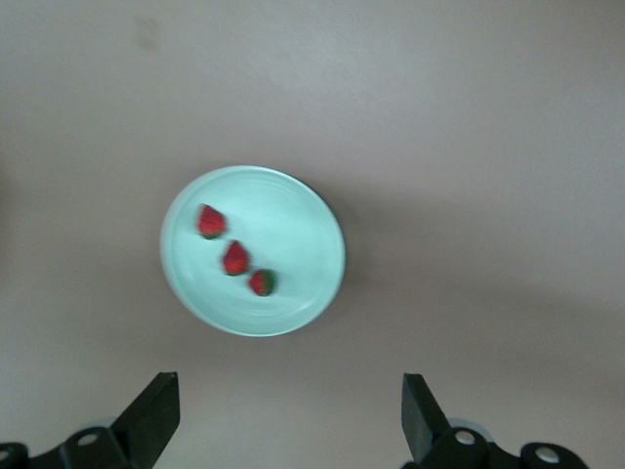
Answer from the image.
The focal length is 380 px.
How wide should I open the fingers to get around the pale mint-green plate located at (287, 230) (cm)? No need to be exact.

20 centimetres

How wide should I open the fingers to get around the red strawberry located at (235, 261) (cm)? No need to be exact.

3 centimetres

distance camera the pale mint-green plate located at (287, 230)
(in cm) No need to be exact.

43 centimetres

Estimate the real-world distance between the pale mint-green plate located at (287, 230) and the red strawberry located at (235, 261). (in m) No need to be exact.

0.07 metres

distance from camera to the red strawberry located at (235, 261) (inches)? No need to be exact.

16 inches

